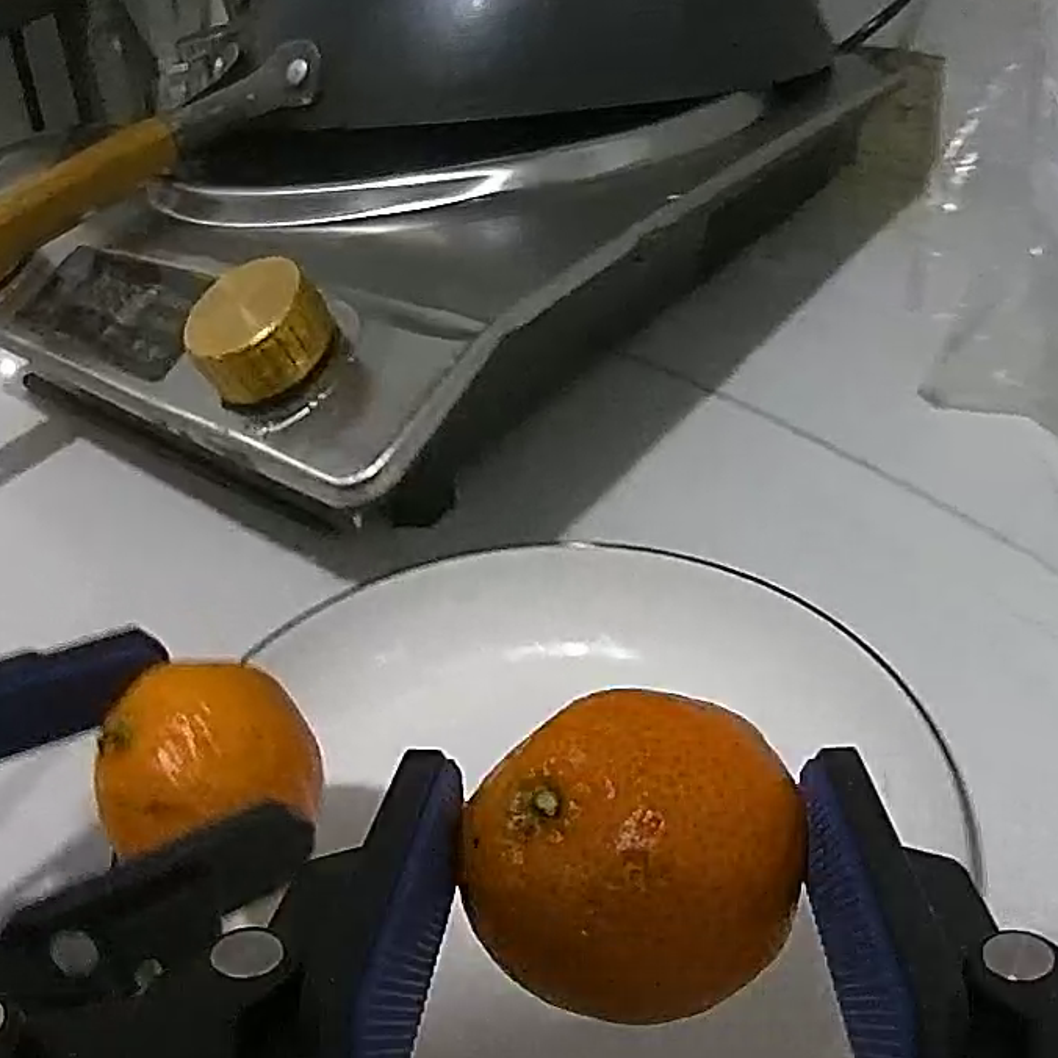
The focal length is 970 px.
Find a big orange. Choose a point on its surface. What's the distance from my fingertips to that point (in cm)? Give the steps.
Where the fingertips would meet: pixel (636, 783), depth ≈ 12.9 cm
Big orange: pixel (637, 847), depth ≈ 10.0 cm
Ahead = object depth - fingertip depth = 10.0 - 12.9 = -2.9 cm
Right of the fingertips ≈ 0.0 cm
Down from the fingertips ≈ -0.1 cm
Total distance = √(ahead² + right² + down²) = √((-2.9)² + 0.0² + (-0.1)²) = 2.9 cm
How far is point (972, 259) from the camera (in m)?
0.30
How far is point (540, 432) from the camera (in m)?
0.34
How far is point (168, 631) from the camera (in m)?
0.28
